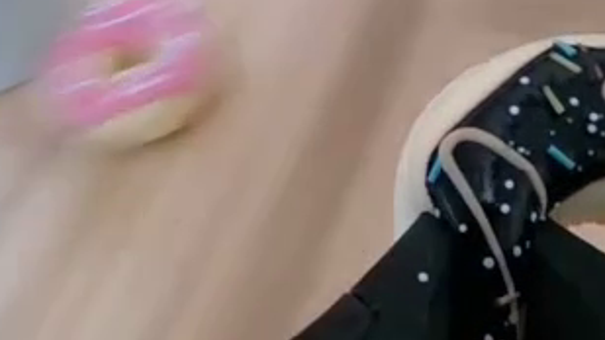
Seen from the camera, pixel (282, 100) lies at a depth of thirty-one centimetres.
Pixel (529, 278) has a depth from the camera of nine centimetres.
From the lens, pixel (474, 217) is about nine centimetres away.
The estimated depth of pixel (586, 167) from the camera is ten centimetres.
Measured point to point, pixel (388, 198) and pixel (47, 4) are twenty-one centimetres apart.
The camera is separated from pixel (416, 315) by seven centimetres.
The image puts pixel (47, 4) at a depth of thirty-six centimetres.
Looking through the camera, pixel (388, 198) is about twenty-seven centimetres away.
